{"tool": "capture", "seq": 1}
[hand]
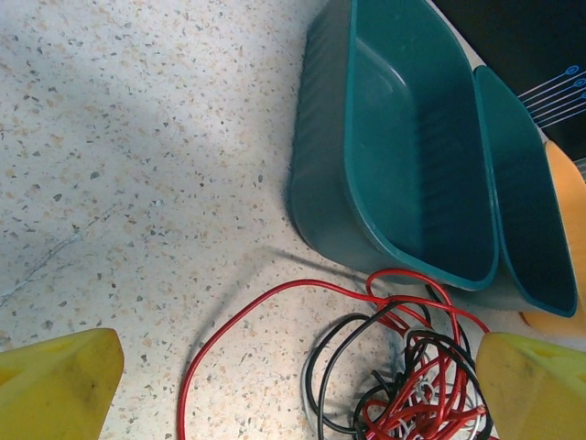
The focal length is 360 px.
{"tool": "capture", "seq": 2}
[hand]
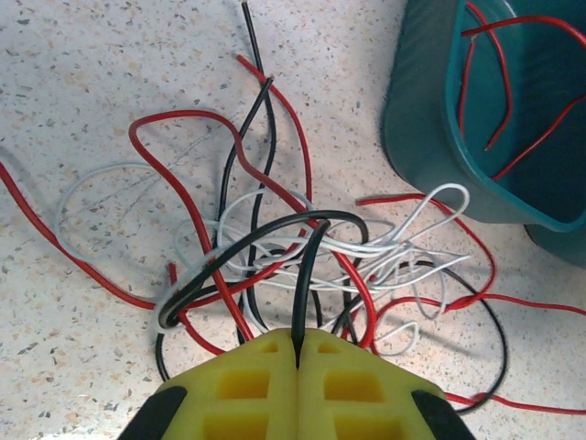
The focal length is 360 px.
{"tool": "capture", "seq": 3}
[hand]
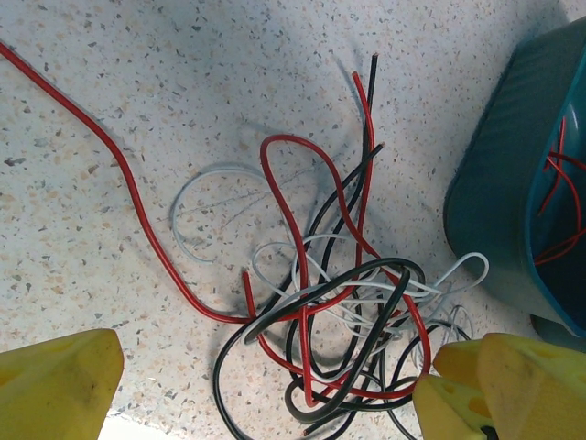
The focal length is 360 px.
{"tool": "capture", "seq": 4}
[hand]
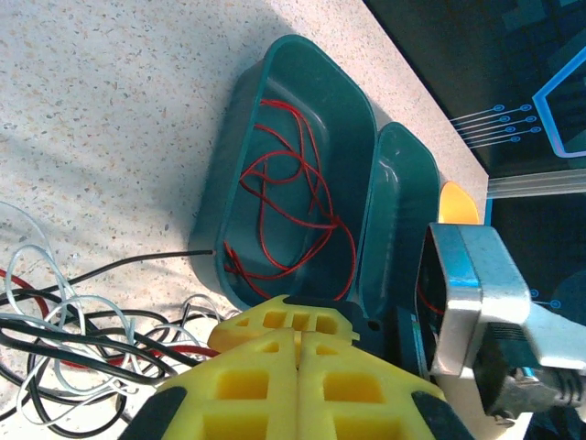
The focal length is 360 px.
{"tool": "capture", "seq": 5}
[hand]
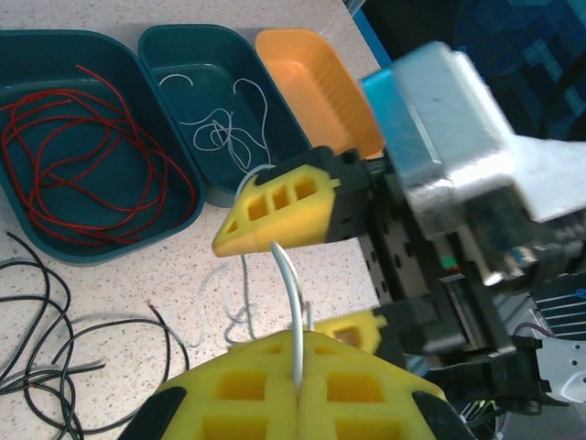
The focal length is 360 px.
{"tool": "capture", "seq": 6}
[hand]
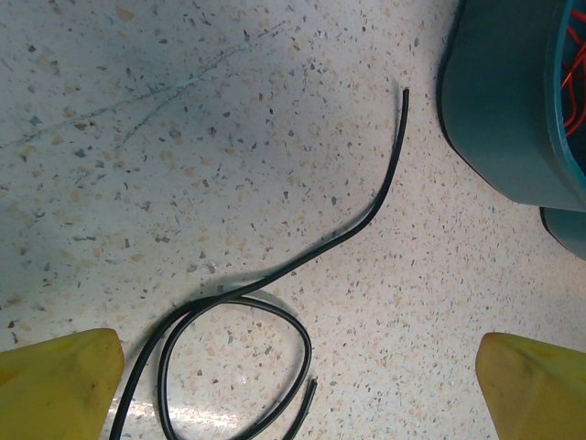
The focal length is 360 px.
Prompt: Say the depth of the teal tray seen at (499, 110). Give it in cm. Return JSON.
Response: {"value_cm": 17.5}

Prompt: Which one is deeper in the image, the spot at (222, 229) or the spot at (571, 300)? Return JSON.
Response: {"value": "spot at (571, 300)"}

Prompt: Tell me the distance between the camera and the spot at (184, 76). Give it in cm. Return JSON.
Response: {"value_cm": 12.6}

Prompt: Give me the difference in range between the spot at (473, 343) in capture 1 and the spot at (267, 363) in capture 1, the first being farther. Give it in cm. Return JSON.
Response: {"value_cm": 13.7}

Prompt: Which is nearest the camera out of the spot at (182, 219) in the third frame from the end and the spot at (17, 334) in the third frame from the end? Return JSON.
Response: {"value": "spot at (17, 334) in the third frame from the end"}

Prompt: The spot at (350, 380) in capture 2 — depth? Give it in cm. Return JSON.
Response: {"value_cm": 7.1}

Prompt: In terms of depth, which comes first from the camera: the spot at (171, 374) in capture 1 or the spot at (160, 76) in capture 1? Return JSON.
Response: {"value": "spot at (171, 374) in capture 1"}

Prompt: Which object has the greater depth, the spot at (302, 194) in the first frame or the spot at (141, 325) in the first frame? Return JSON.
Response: {"value": "spot at (302, 194) in the first frame"}

